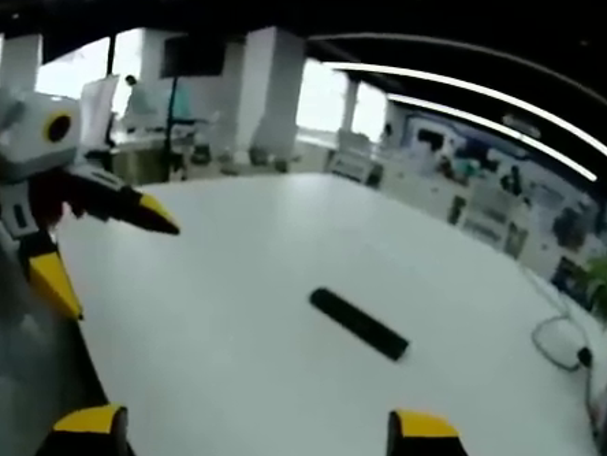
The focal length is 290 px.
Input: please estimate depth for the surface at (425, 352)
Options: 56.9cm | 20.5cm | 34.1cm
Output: 34.1cm
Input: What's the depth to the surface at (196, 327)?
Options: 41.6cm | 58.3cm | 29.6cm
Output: 29.6cm
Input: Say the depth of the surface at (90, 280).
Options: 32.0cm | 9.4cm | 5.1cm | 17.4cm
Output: 32.0cm
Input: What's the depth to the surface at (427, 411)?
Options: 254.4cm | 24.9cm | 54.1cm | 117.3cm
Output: 24.9cm
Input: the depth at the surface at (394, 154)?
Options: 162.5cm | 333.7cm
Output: 333.7cm
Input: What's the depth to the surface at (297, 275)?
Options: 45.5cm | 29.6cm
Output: 45.5cm
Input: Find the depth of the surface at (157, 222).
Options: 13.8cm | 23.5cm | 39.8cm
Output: 23.5cm
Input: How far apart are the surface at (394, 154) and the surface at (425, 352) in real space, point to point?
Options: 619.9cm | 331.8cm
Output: 331.8cm
